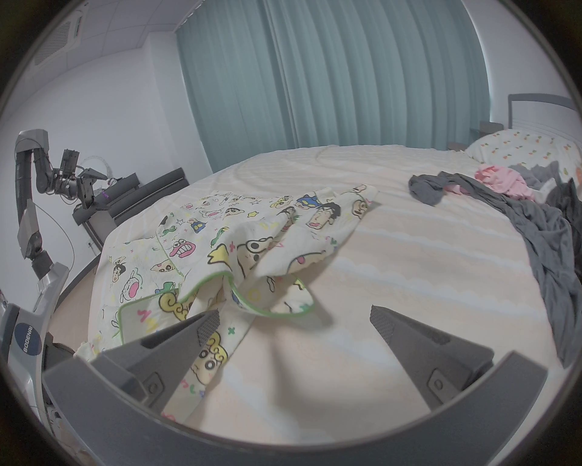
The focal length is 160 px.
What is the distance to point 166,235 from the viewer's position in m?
0.285

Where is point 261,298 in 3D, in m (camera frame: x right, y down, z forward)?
(-0.028, 0.064, 0.144)

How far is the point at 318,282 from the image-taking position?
6.21 inches

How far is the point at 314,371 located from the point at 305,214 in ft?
0.692

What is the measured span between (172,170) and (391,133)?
2852mm

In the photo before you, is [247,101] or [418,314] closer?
[418,314]

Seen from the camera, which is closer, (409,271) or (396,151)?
(409,271)

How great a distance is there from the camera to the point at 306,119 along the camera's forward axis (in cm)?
123.8

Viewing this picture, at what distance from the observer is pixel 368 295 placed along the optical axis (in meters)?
0.132

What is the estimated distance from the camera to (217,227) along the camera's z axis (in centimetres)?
30.5

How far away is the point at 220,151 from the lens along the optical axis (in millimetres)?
1994

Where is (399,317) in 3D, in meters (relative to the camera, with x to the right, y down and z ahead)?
(0.057, 0.043, 0.065)

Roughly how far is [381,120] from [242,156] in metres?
1.624

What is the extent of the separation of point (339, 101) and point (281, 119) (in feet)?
1.926

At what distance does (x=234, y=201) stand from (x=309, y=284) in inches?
12.13

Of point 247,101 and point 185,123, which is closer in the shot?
point 247,101

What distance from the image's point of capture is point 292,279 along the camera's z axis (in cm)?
16.1

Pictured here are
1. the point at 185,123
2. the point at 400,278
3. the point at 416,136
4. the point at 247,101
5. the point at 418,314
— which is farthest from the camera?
the point at 185,123

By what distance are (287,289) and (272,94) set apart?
1756 millimetres

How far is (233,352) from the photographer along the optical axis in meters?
0.114

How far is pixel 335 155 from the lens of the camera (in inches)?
27.26

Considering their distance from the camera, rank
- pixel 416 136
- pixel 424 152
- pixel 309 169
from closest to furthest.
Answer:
pixel 309 169 → pixel 424 152 → pixel 416 136

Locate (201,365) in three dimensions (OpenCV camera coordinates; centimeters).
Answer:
(-7.9, 11.7, 10.1)
